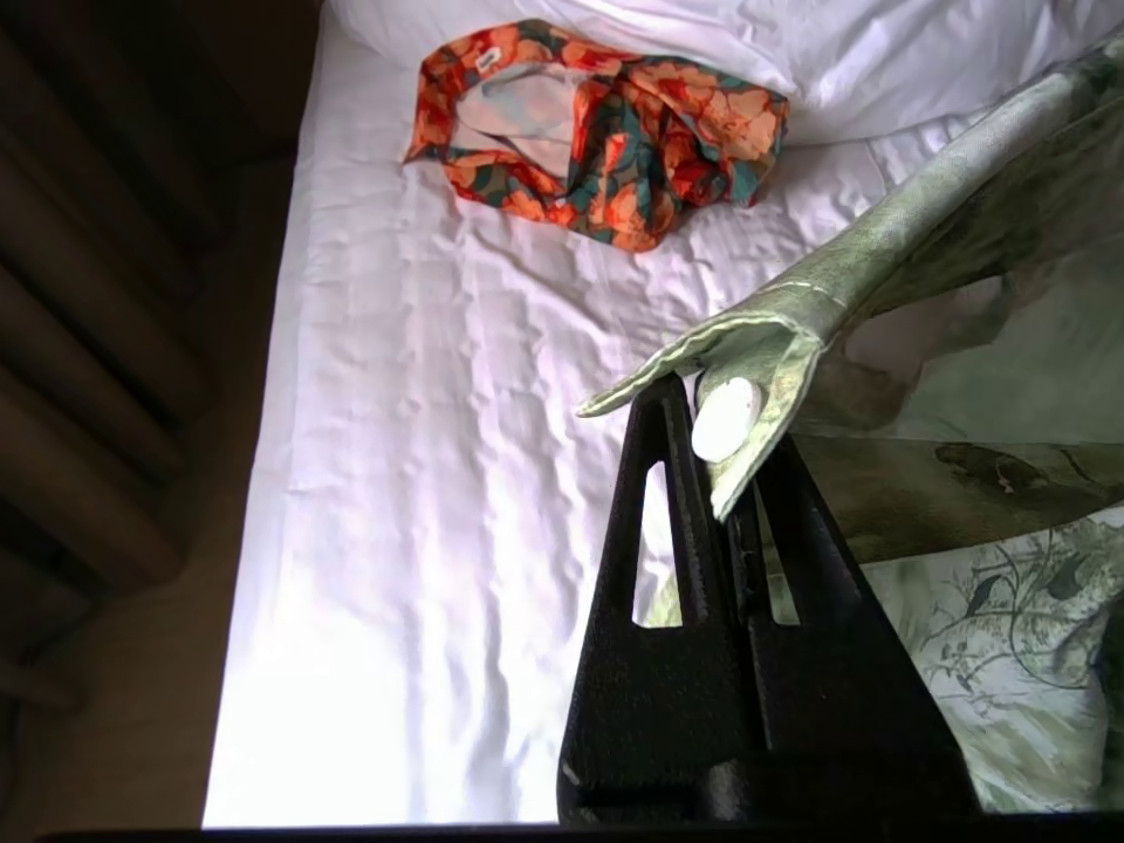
(1) Give the depth of the fabric at (x=632, y=138) relative to the camera.
Solution: 31.1 in
(2) Find the true width of the fabric at (x=632, y=138).
Solution: 7.9 in
